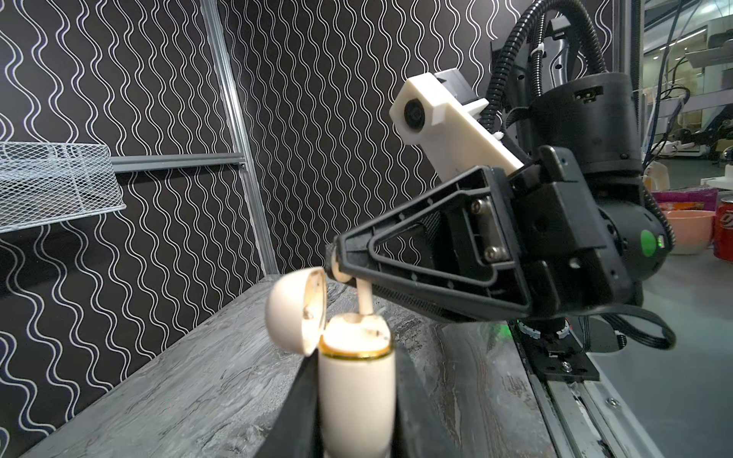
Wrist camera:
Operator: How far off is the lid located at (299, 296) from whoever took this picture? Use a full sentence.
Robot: From the viewpoint of this photo, the lid located at (299, 296) is 7.2 centimeters away.
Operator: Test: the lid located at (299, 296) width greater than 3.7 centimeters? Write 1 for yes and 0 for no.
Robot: 0
